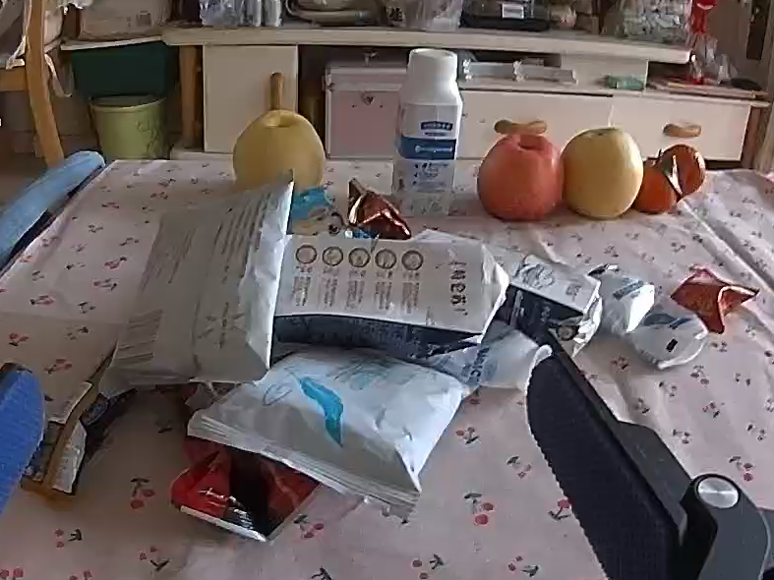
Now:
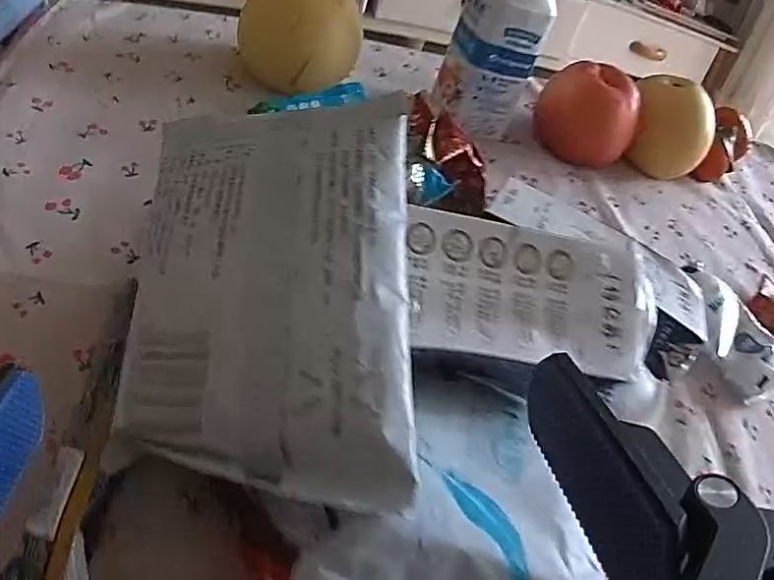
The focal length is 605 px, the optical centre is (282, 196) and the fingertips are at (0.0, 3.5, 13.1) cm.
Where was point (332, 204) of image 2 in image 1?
[236, 234]
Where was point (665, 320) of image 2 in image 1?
[539, 300]
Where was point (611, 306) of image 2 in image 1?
[458, 283]
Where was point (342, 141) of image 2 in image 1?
[251, 202]
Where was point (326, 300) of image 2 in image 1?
[223, 280]
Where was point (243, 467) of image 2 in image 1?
[175, 375]
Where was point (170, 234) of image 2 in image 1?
[152, 268]
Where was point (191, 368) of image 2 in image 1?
[150, 328]
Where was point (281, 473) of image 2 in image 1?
[194, 374]
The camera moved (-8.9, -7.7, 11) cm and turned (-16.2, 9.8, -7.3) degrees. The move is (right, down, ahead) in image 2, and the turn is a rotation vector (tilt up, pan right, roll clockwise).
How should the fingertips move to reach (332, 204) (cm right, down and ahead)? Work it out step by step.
In image 1: (236, 234)
Lens distortion: small
Without the rotation = (236, 234) rotated by (16.2, -9.8, 7.3) degrees = (133, 46)
Parallax in x = 133 - 332 = -199 px
Pixels from centre = 133 - 282 = -149 px
Depth = (focal length * move right - pixels from centre * move ahead) / parallax = (605 * (-8.9) - (-149) * 11) / (-199) = (-5384.5 - (-1639)) / (-199) = -3745.5 / (-199) = 18.8 cm
Right of the camera = (x - centre x) * depth / focal length = (332 - 282) * 18.8 / 605 = 1.6 cm
Down from the camera = (y - centre y) * depth / focal length = (204 - 196) * 18.8 / 605 = 0.2 cm
Offset = (right, down, depth) - fingertips = (1.6, 0.2, 18.8) - (0.0, 3.5, 13.1) = (1.6, -3.3, 5.7) cm
Between the fingers? no
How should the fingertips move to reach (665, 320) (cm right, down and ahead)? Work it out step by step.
In image 1: (539, 300)
Lens distortion: too large to triangulate
Estimated depth ≈ 23.5 cm
Right of the camera ≈ 17.7 cm
Down from the camera ≈ 5.8 cm
Offset = (right, down, depth) - fingertips = (17.7, 5.8, 23.5) - (0.0, 3.5, 13.1) = (17.7, 2.3, 10.4) cm
Between the fingers? no
